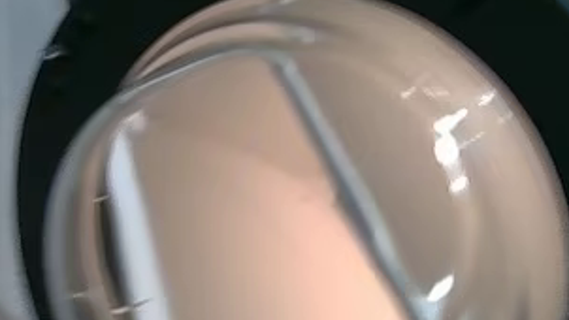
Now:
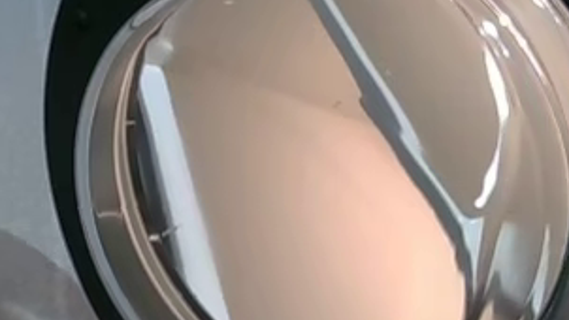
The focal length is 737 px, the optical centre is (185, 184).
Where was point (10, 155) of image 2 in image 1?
out of view
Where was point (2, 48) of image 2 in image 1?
out of view
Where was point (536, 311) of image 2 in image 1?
out of view
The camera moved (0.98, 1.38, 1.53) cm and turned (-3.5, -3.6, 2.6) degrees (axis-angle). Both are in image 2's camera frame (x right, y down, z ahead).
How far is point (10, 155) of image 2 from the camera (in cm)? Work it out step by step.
Same point in image 1: out of view, so can't triangulate
Depth ~ 88.0 cm
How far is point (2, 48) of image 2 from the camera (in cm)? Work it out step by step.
Same point in image 1: out of view, so can't triangulate
Depth ~ 103.1 cm
